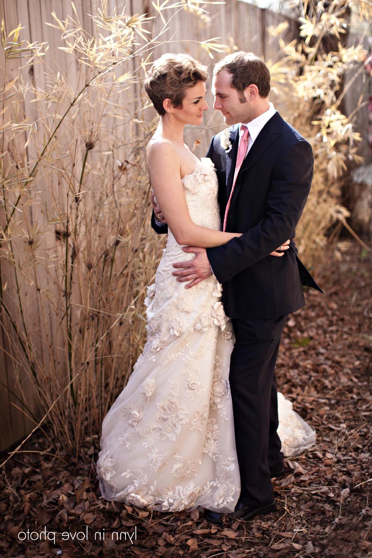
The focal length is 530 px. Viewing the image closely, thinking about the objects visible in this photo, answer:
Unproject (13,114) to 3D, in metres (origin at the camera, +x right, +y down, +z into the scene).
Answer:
(-0.84, -0.80, 2.56)

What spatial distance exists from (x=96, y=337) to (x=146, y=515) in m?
0.93

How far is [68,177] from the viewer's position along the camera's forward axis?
95.8 inches

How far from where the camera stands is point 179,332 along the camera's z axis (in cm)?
233

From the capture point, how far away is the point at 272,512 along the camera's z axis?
97.0 inches

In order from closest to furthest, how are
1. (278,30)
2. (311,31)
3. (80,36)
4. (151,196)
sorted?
(80,36) → (151,196) → (311,31) → (278,30)

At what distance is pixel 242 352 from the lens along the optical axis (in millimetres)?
2375

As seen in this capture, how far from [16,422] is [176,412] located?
1.11 m

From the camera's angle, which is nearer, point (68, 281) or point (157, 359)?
point (157, 359)

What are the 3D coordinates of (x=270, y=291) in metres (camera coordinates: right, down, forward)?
(0.37, 0.05, 2.29)

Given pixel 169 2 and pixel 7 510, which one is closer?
pixel 7 510

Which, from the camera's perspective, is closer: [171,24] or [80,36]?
[80,36]

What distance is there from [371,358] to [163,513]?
7.90 ft

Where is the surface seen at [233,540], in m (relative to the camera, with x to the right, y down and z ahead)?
(0.21, 1.14, 2.28)

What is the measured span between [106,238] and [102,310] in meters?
0.38

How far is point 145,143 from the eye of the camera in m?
2.80

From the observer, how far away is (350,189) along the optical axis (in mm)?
7719

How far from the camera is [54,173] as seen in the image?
290 cm

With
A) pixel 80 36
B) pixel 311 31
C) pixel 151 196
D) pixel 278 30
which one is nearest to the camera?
pixel 80 36

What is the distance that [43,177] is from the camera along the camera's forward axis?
2.88 m

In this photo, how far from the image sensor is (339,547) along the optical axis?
2.17m

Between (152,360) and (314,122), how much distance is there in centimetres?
227

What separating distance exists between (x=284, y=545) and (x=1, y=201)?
201cm
